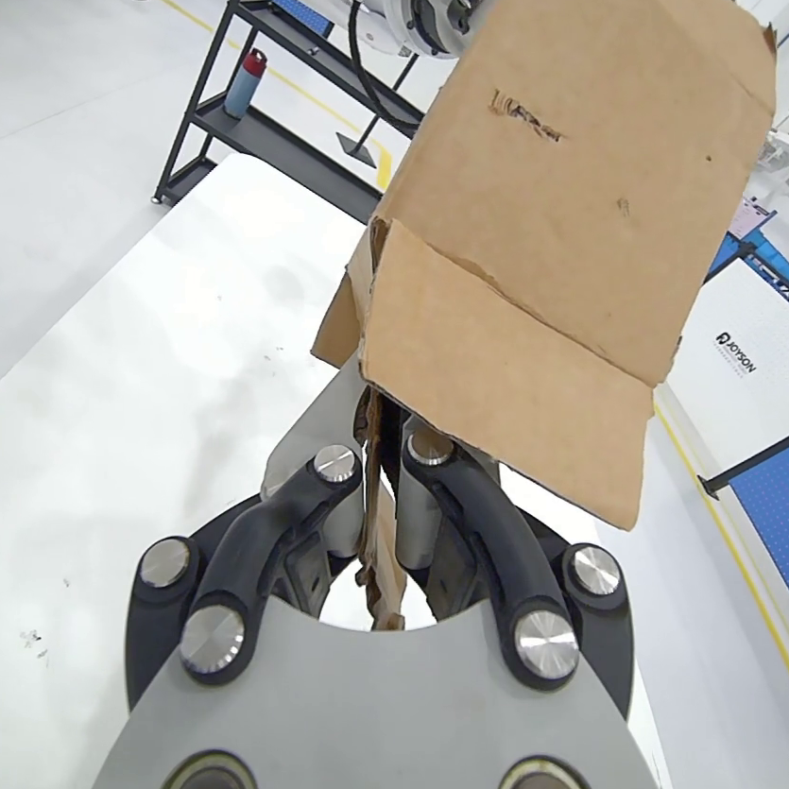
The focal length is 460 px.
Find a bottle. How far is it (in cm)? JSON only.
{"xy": [238, 98], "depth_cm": 130.7}
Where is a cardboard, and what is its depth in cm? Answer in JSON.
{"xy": [536, 250], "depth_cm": 9.2}
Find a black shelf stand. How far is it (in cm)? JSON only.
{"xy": [259, 136], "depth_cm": 133.4}
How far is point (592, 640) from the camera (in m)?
0.065
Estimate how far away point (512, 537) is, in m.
0.074
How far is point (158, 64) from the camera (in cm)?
184.3
